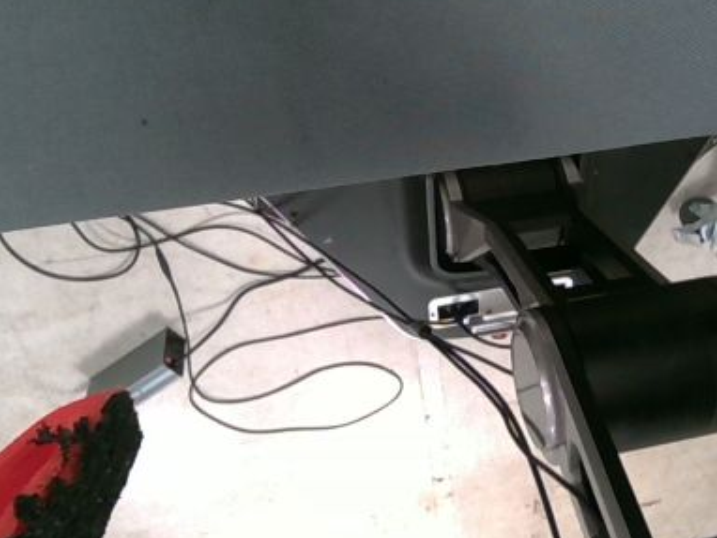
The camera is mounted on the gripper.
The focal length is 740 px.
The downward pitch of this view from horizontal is 50°.
